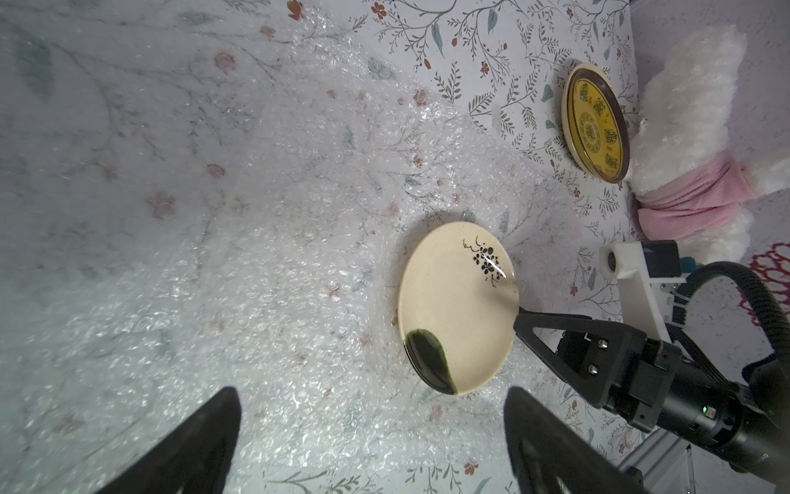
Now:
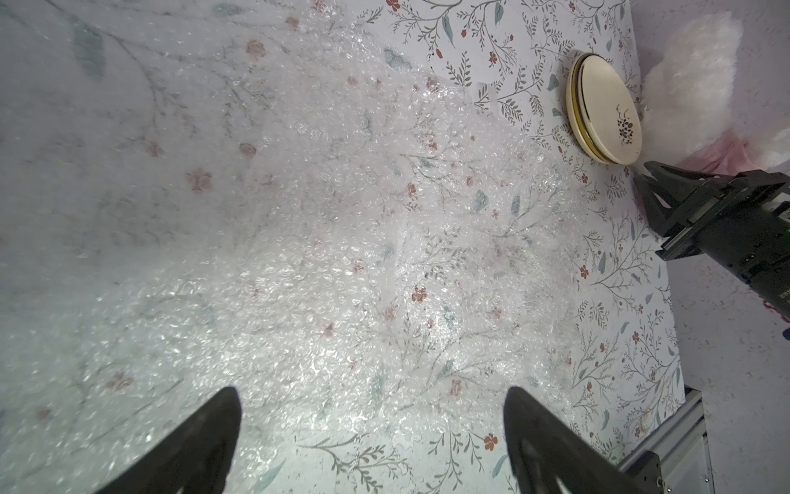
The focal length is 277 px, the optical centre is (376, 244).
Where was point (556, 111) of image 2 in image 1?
[549, 123]
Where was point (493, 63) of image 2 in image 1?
[484, 74]
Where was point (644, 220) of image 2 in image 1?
[636, 234]
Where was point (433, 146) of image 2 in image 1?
[418, 162]
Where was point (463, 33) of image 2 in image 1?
[454, 42]
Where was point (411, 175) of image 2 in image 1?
[394, 193]
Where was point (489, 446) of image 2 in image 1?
[469, 471]
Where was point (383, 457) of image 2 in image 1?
[357, 487]
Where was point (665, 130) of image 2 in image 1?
[660, 144]
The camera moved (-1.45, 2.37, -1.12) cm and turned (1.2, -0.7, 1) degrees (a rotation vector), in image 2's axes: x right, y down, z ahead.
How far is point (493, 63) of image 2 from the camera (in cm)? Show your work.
Same point in image 1: (484, 74)
Lens distortion: small, but non-square pixels can throw off triangulation
Estimated depth ≈ 31.6 cm
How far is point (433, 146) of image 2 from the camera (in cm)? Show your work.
Same point in image 1: (418, 162)
Lens distortion: small
With the camera's turn undone = (418, 162) rotated by (-1.2, 0.7, -1) degrees = (420, 167)
Disparity in y = 167 - 146 = 21 px
Pixels from centre = 167 - 244 = -77 px
Depth = (focal length · move down - pixels from centre · move ahead) / disparity = (277 · 2.37 - (-77) · (-1.12)) / 21 = (656.49 - 86.24) / 21 = 570.25 / 21 = 27.2 cm
